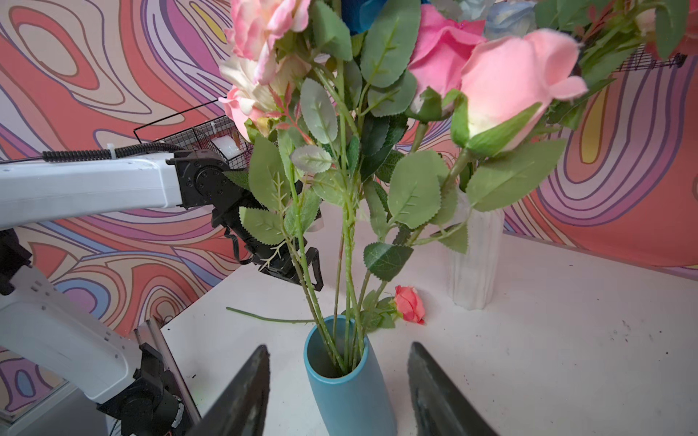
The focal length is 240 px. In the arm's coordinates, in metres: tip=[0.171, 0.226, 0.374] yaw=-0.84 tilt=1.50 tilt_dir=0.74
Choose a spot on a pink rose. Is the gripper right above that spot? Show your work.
Pink rose: at (408, 302)
Where the gripper would land: below the picture
Gap right in the picture ~ 0.083 m
Gap up in the picture ~ 0.292 m
Picture right, in the arm's axes = (cos(yaw), sin(yaw)) = (cos(-0.84), sin(-0.84)) = (0.667, -0.745)
Picture up, in the arm's axes = (-sin(yaw), cos(yaw)) = (0.745, 0.667)
Move = gap right * picture right + gap up * picture up = 0.083 * (0.667, -0.745) + 0.292 * (0.745, 0.667) = (0.273, 0.133) m
Goal = tip + move = (0.171, 0.226) + (0.273, 0.133) = (0.444, 0.359) m
Distance to move = sqrt(0.273**2 + 0.133**2) = 0.304 m
Lined up (within 0.02 m)? 0.304 >= 0.02, so no
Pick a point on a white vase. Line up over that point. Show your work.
White vase: at (473, 267)
Where the gripper would land: below the picture
Gap right in the picture ~ 0.199 m
Gap up in the picture ~ 0.278 m
Picture right, in the arm's axes = (cos(yaw), sin(yaw)) = (cos(-0.84), sin(-0.84)) = (0.667, -0.745)
Picture up, in the arm's axes = (-sin(yaw), cos(yaw)) = (0.745, 0.667)
Move = gap right * picture right + gap up * picture up = 0.199 * (0.667, -0.745) + 0.278 * (0.745, 0.667) = (0.340, 0.037) m
Goal = tip + move = (0.171, 0.226) + (0.340, 0.037) = (0.511, 0.263) m
Distance to move = sqrt(0.340**2 + 0.037**2) = 0.342 m
Lined up before the move (within 0.02 m)? 0.342 >= 0.02, so no
